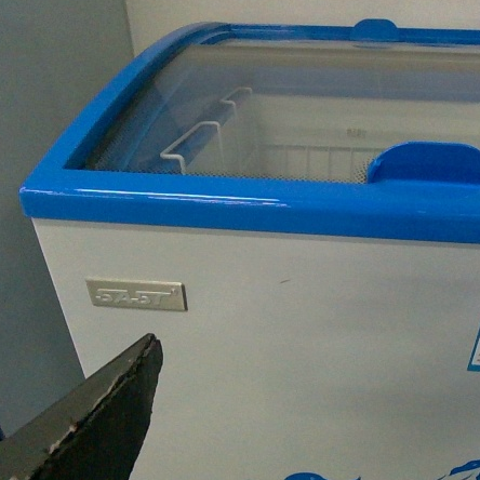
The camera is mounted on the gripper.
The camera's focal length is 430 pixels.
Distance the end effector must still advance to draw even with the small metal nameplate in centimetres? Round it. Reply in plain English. Something like 17 cm.
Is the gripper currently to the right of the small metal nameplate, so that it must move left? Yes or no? Yes
